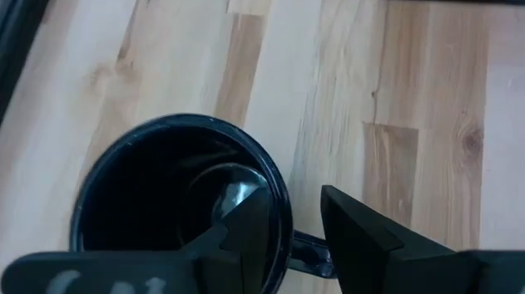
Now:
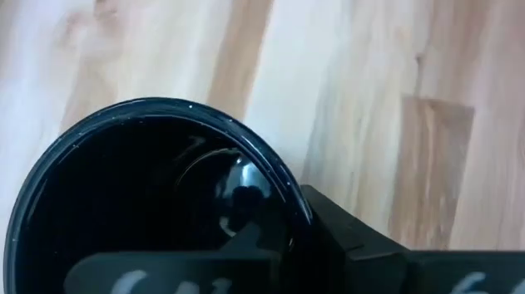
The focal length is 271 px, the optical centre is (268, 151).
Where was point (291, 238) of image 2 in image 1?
on the gripper
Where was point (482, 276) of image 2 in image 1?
on the gripper
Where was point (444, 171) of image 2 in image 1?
[400, 179]
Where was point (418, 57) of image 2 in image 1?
[372, 94]
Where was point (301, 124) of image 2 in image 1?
[285, 147]
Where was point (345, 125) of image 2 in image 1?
[320, 146]
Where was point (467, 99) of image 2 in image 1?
[412, 124]
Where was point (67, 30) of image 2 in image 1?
[94, 78]
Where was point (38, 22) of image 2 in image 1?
[70, 72]
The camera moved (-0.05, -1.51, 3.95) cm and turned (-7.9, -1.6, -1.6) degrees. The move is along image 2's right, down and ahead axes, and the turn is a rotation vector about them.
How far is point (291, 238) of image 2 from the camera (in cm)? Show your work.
Match in image 1: it moves with the camera, so can't triangulate
Estimated depth ≈ 7.8 cm
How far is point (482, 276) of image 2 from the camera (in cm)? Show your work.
Match in image 1: it moves with the camera, so can't triangulate
Estimated depth ≈ 3.6 cm
